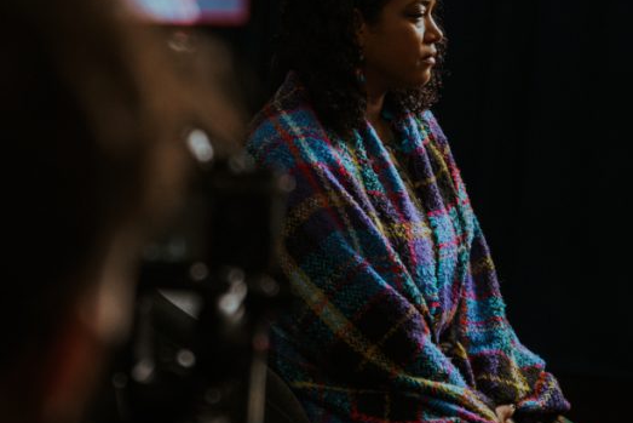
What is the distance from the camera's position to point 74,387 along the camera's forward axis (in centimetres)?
56

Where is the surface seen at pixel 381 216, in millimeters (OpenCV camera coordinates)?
(101, 7, 2149)

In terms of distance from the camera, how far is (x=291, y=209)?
2.07 metres

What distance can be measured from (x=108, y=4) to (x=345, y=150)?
5.36 ft

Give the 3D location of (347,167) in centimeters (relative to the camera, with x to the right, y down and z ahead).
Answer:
(5, -7, 212)

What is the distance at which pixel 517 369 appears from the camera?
7.19 ft

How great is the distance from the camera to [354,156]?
2169 millimetres

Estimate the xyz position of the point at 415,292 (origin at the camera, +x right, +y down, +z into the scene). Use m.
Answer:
(0.15, 0.12, 2.09)

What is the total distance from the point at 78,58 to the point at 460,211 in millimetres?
1824

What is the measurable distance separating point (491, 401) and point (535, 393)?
0.08 m

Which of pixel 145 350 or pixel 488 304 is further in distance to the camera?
pixel 488 304

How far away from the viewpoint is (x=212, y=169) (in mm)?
989

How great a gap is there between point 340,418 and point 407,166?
0.48 meters

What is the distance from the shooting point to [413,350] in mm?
2030

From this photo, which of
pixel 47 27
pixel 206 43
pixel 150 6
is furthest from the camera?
pixel 150 6

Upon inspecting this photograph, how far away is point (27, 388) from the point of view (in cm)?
54

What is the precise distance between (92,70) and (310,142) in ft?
5.25

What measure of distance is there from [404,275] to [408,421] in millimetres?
227

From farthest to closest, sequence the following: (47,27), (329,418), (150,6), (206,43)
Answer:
1. (329,418)
2. (150,6)
3. (206,43)
4. (47,27)

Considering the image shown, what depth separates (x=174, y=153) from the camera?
0.60 meters

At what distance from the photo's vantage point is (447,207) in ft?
7.50

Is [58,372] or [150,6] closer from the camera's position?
[58,372]

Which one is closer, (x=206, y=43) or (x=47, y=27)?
(x=47, y=27)
